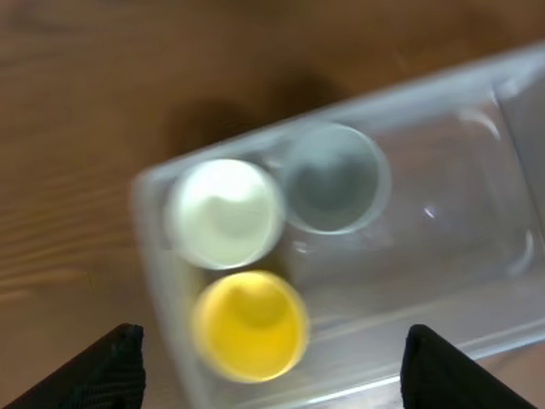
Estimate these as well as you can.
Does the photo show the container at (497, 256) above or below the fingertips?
above
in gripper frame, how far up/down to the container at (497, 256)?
6.0 in down
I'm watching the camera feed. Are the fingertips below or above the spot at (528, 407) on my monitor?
above
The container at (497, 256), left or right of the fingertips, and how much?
8.1 in right
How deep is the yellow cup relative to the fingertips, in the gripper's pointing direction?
7.3 in
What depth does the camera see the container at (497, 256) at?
15.5 in
